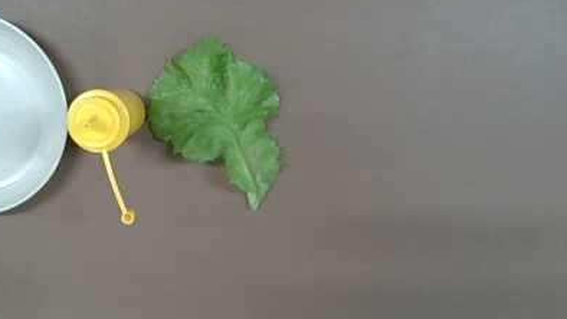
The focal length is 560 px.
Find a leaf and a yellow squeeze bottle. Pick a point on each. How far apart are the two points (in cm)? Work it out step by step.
Leaf: pixel (212, 99), depth ≈ 54.6 cm
Yellow squeeze bottle: pixel (105, 117), depth ≈ 40.8 cm
Gap across the image ≈ 8.6 cm
Depth gap = 54.6 − 40.8 = 13.8 cm
Straight-line distance = √(gap across the image² + depth gap²) = √(8.6² + 13.8²) = 16.3 cm
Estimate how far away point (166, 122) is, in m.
0.553
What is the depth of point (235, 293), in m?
0.602
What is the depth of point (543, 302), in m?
0.608
